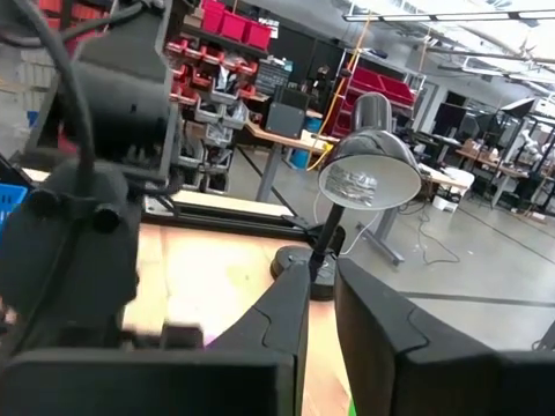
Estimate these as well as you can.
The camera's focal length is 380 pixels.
Report the depth value at the spot at (486, 34).
A. 235 centimeters
B. 506 centimeters
=> B
How far back from the lens is the spot at (466, 302)?
A. 276 centimeters
B. 182 centimeters
=> A
I'm trying to tell which is farther from the camera, the spot at (250, 42) or the spot at (126, 21).
A. the spot at (250, 42)
B. the spot at (126, 21)
=> A
What distance is the spot at (406, 276) from the camera at?
A. 1002 centimeters
B. 153 centimeters
C. 287 centimeters
D. 536 centimeters
=> C
Tell me how far into the scene the spot at (253, 36) sits, measured from the camera.
A. 58 centimeters
B. 211 centimeters
C. 89 centimeters
D. 137 centimeters
=> B
